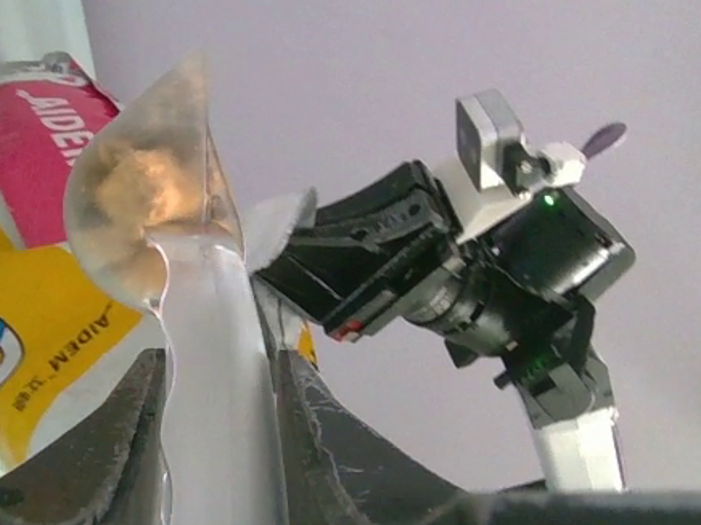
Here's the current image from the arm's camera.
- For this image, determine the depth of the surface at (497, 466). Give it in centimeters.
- 99.8 centimeters
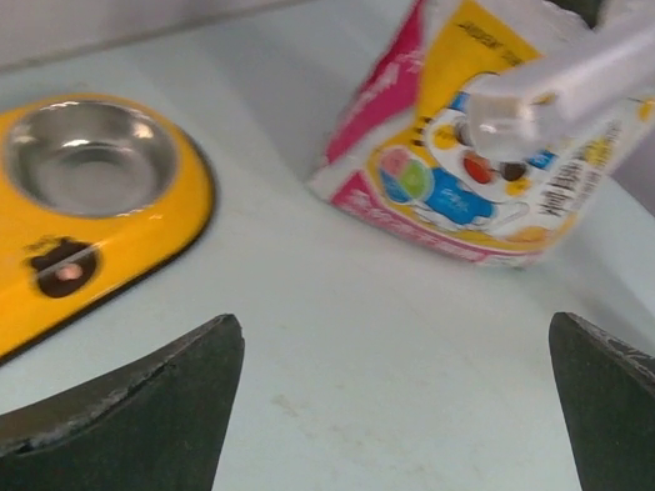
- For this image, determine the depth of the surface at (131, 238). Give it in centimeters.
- 48.3 centimeters
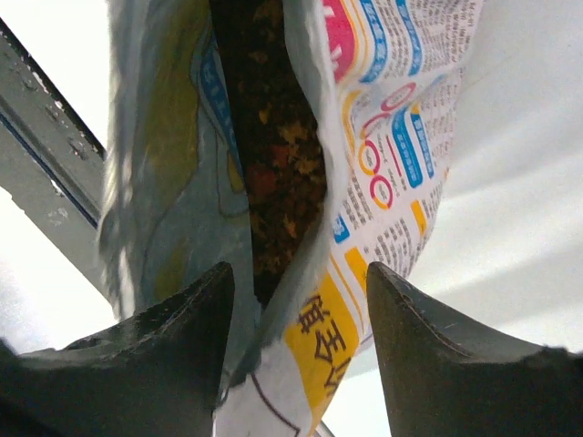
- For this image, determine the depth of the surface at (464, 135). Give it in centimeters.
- 34.4 centimeters
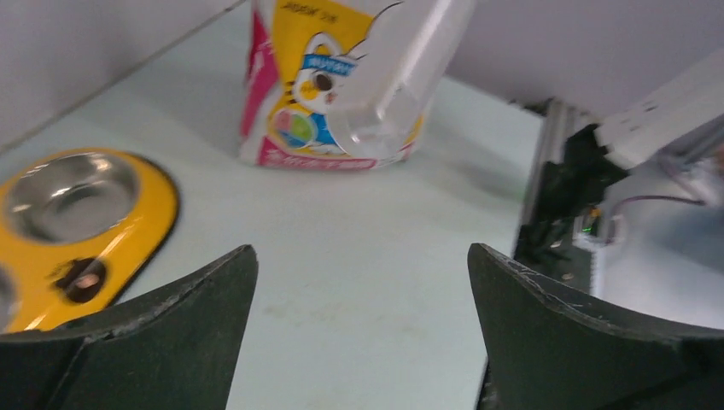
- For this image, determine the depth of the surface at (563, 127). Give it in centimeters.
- 75.1 centimeters
